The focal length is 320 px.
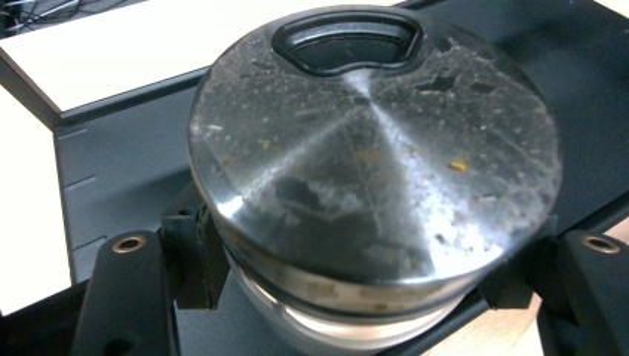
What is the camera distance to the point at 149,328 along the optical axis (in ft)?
0.179

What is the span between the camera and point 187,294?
0.084m

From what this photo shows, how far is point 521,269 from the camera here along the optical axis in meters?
0.078

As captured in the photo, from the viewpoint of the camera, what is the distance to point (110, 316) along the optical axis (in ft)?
0.186

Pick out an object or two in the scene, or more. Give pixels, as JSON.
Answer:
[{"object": "scuffed round metal lid", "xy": [371, 149]}]

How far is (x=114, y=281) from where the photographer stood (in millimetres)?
64

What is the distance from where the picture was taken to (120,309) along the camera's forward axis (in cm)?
5.8

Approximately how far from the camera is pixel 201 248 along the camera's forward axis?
0.080 metres

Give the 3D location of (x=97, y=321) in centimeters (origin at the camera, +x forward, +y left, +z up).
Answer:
(5.6, 3.8, -2.5)

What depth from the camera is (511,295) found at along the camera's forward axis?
7.9cm

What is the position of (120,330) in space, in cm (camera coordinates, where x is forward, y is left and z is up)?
(5.4, 3.3, -2.6)
